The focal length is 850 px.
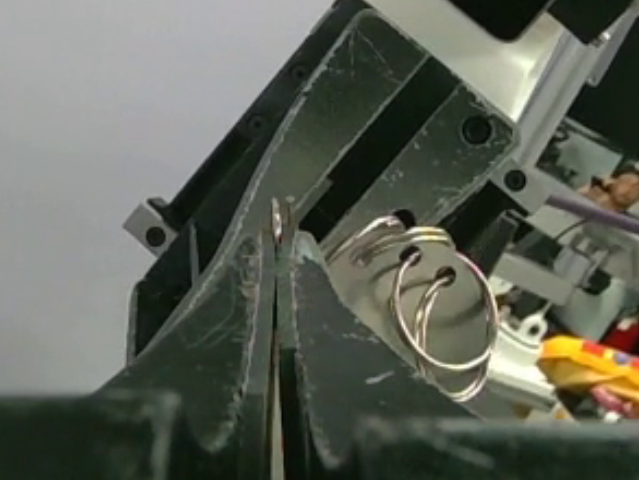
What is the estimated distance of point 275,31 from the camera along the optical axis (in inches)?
28.72

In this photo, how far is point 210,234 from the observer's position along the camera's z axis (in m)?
0.232

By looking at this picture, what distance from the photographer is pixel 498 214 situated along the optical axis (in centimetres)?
24.4

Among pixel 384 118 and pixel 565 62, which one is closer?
pixel 384 118

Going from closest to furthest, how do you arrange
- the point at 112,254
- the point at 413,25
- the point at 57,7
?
1. the point at 413,25
2. the point at 57,7
3. the point at 112,254

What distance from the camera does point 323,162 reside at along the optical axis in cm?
20.9

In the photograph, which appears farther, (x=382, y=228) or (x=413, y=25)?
(x=413, y=25)

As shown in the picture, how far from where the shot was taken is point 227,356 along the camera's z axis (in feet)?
0.298

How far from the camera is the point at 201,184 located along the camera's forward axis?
0.249 meters

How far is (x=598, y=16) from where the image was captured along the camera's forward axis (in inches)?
9.03

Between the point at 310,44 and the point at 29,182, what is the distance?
550mm

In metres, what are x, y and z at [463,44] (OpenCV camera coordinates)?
(0.040, -0.055, 0.238)

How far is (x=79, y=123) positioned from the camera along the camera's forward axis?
71.1 centimetres

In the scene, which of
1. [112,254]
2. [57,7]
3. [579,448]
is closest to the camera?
[579,448]

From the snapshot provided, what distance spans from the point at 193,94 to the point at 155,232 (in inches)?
19.72

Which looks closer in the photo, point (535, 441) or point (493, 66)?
point (535, 441)

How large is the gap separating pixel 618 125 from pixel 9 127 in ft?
2.129

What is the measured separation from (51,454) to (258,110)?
207 mm

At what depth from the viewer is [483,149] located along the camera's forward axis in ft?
0.709

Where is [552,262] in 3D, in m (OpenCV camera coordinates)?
(0.280, 0.025, 1.055)

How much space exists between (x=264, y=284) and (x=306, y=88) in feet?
0.360

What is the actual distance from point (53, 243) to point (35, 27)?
19.5 cm

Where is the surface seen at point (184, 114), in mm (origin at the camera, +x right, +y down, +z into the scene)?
(-119, -110, 737)
